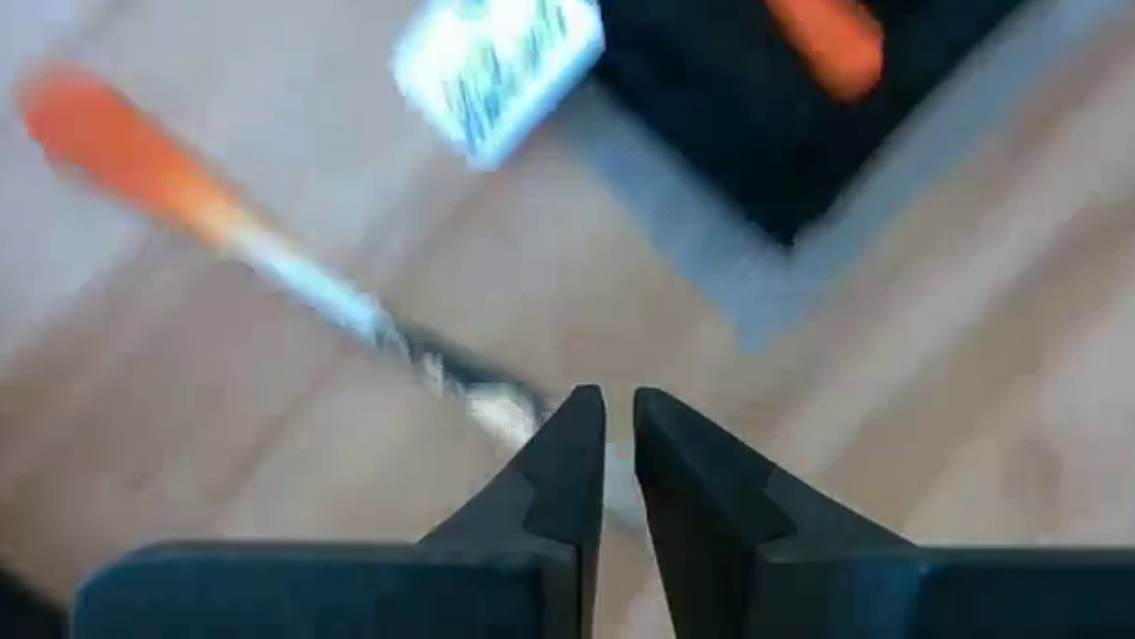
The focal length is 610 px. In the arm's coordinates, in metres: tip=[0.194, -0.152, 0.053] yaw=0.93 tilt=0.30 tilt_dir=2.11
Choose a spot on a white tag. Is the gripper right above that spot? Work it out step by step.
White tag: pixel (500, 46)
Going straight down, the gripper lands at: (571, 356)
Offset right in the image ≈ -0.019 m
Offset up in the image ≈ 0.081 m
Image right, in the arm's axes = (cos(yaw), sin(yaw)) = (cos(0.93), sin(0.93)) = (0.598, 0.802)
Image up, in the arm's axes = (-sin(yaw), cos(yaw)) = (-0.802, 0.598)
Move = offset right × image right + offset up × image up = -0.019 × (0.598, 0.802) + 0.081 × (-0.802, 0.598) = (-0.076, 0.033) m
New position = tip + move = (0.194, -0.152) + (-0.076, 0.033) = (0.118, -0.119) m
Distance to move = √((-0.076)² + 0.033²) = 0.083 m
Lined up (within 0.02 m)? 0.083 ≥ 0.02, so no
